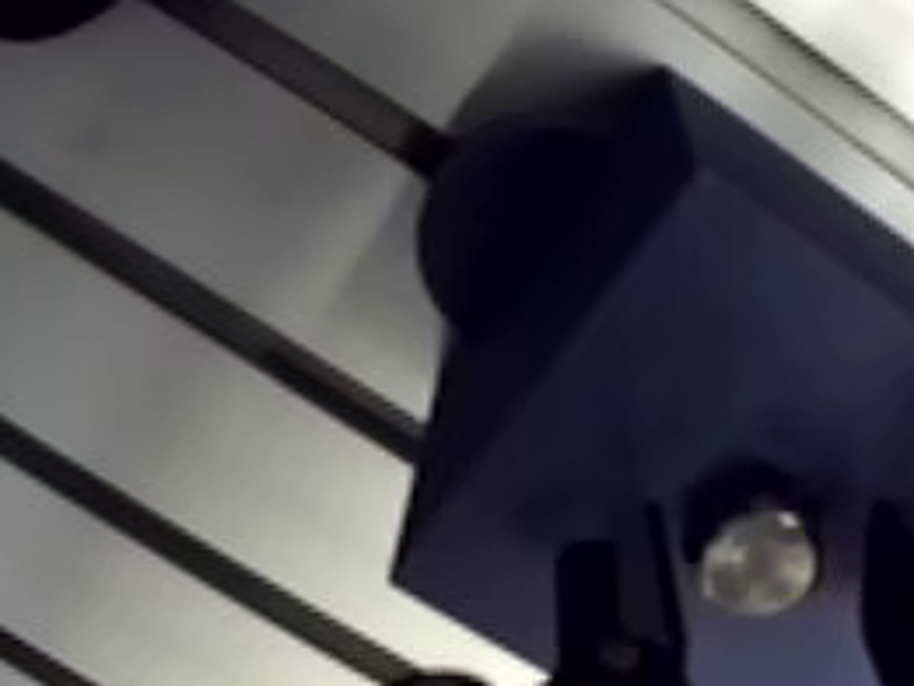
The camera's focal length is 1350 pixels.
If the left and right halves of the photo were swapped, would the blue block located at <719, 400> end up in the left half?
yes
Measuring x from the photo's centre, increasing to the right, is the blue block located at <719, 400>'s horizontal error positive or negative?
positive
